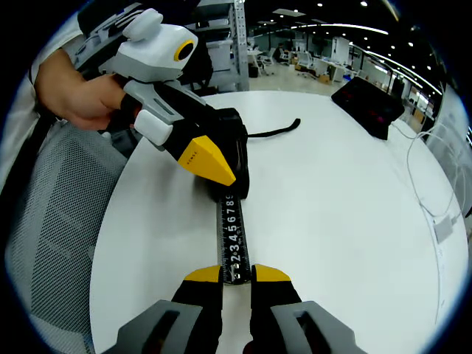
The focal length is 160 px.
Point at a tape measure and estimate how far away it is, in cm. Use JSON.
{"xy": [231, 235], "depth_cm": 12.7}
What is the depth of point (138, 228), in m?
0.16
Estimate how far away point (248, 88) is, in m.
0.85
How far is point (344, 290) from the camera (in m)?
0.10
